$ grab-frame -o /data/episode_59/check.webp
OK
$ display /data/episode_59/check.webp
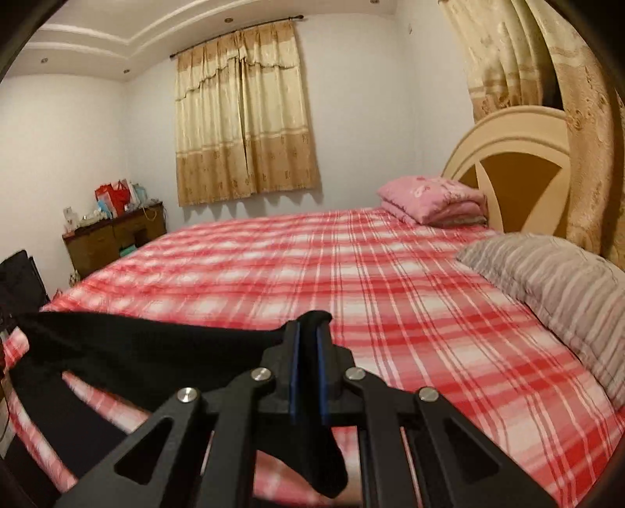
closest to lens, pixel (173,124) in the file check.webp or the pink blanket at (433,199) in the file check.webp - The pink blanket at (433,199) in the file check.webp
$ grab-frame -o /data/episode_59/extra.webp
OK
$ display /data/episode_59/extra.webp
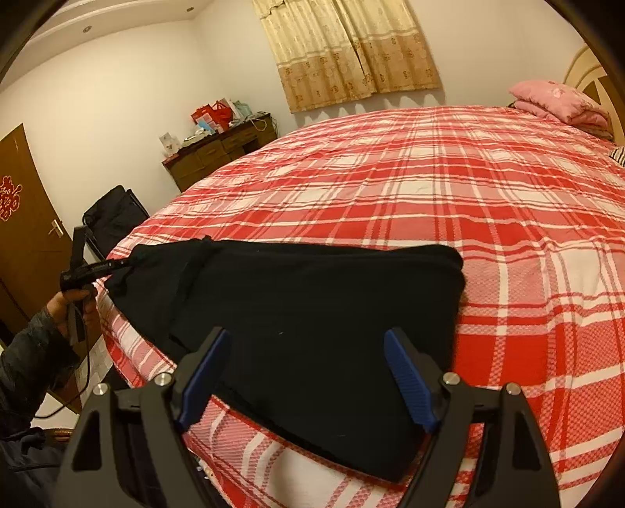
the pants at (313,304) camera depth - 17 cm
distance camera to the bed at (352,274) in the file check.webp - 61 cm
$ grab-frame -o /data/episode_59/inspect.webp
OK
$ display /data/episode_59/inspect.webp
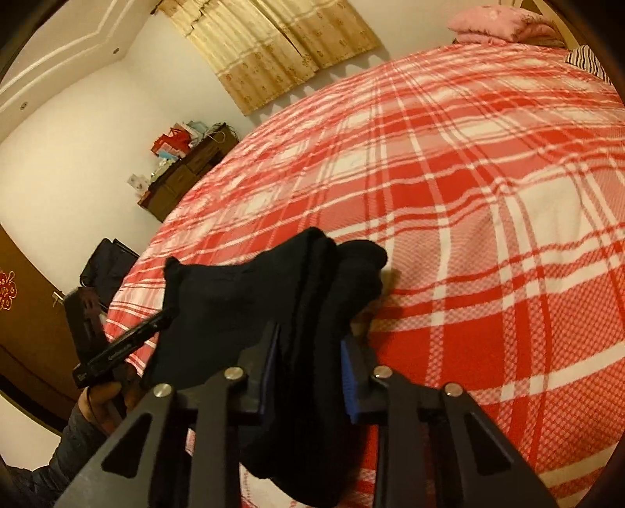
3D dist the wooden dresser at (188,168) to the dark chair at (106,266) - 115 cm
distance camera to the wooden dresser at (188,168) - 187 cm
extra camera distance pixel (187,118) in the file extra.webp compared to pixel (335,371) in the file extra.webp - 188 cm
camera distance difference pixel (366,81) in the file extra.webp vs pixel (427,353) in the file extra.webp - 144 cm
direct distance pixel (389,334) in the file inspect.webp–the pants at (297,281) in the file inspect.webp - 6 cm
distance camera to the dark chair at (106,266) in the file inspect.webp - 154 cm
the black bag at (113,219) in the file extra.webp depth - 150 cm
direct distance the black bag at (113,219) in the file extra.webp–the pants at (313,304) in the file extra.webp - 212 cm
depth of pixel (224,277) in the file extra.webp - 24 cm
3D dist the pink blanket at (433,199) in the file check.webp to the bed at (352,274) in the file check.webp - 58 cm
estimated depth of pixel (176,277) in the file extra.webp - 29 cm
